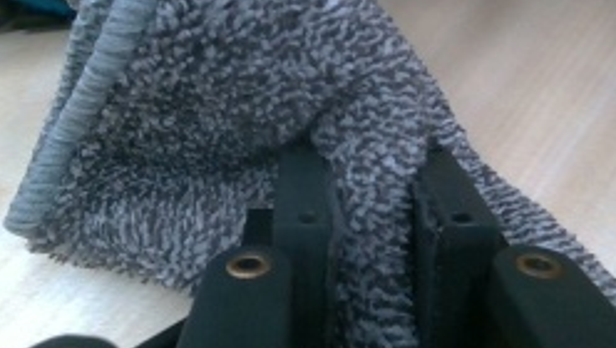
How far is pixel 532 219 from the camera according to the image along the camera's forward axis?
0.095 meters

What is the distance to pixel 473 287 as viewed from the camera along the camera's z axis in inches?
2.94

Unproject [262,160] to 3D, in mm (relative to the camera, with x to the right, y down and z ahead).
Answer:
(-8, -2, 95)

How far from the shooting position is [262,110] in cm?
8.6

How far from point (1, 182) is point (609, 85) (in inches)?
6.33

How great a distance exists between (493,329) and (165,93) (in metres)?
0.058

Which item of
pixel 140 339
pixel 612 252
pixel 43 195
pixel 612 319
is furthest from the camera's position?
pixel 612 252

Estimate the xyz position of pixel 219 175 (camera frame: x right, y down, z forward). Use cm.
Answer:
(-1.6, 0.0, 9.6)

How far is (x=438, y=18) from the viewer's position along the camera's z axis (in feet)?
0.491

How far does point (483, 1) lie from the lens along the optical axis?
0.154 m

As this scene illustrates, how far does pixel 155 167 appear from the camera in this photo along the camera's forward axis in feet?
0.304

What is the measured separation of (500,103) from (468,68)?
0.042 feet

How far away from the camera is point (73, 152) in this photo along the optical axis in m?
0.083

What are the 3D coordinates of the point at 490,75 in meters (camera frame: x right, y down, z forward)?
(0.050, -0.027, 0.147)

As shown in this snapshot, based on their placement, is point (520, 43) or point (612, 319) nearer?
point (612, 319)

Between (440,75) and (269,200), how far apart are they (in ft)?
0.239

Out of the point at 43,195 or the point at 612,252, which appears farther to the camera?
the point at 612,252

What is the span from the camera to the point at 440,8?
0.151 metres

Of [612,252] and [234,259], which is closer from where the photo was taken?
[234,259]

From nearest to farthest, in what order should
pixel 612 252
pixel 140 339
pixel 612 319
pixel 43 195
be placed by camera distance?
pixel 612 319, pixel 43 195, pixel 140 339, pixel 612 252

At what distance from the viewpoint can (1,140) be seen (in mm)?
124

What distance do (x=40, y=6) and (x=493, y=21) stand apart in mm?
119

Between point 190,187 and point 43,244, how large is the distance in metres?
0.026
